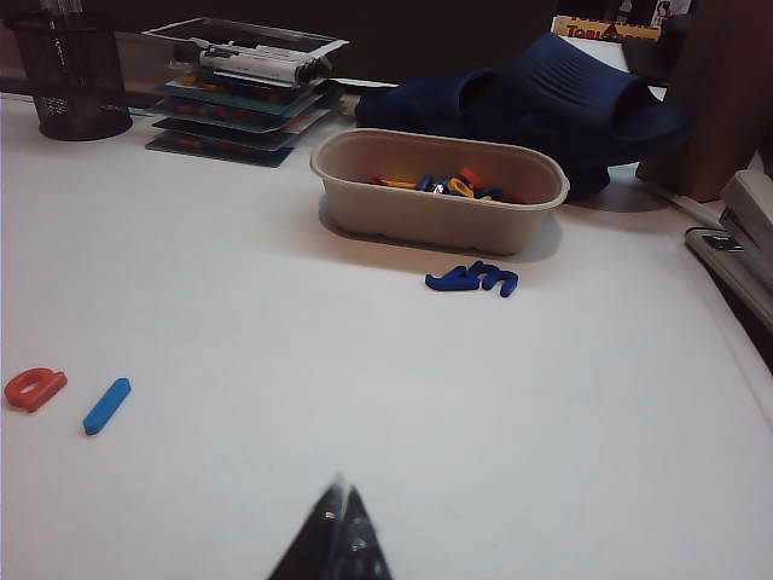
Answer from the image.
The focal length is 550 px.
Question: I need the approach-axis distance from the fingertips to the tray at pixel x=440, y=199.
[A] 5 inches [B] 7 inches [C] 11 inches
Answer: [C] 11 inches

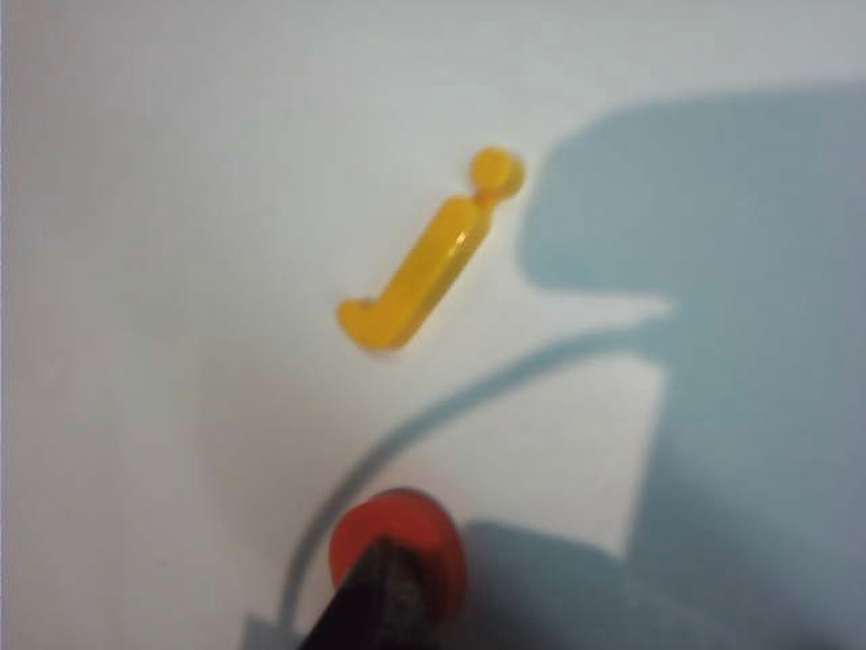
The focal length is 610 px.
Question: I need the approach-axis distance from the fingertips to the yellow letter.
[A] 2 inches [B] 1 inch
Answer: [B] 1 inch

